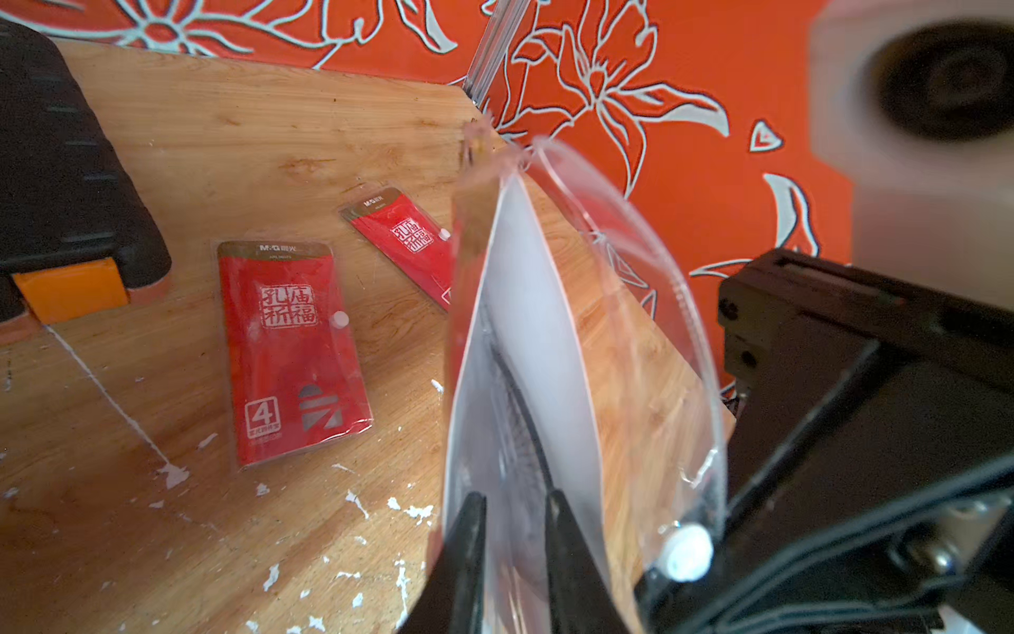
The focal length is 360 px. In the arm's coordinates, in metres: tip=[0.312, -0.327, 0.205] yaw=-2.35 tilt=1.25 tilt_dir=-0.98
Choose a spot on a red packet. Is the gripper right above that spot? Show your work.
Red packet: at (301, 403)
Going straight down, the gripper lands at: (358, 586)
Offset right in the image ≈ -0.065 m
Offset up in the image ≈ 0.090 m
Image right, in the arm's axes = (cos(yaw), sin(yaw)) = (cos(-2.35), sin(-2.35)) = (-0.703, -0.711)
Image up, in the arm's axes = (-sin(yaw), cos(yaw)) = (0.711, -0.703)
Move = offset right × image right + offset up × image up = -0.065 × (-0.703, -0.711) + 0.090 × (0.711, -0.703) = (0.110, -0.017) m
New position = tip + move = (0.312, -0.327) + (0.110, -0.017) = (0.422, -0.344) m
Length of the move = √(0.110² + (-0.017)²) = 0.111 m
Lined up (within 0.02 m)? 0.111 ≥ 0.02, so no
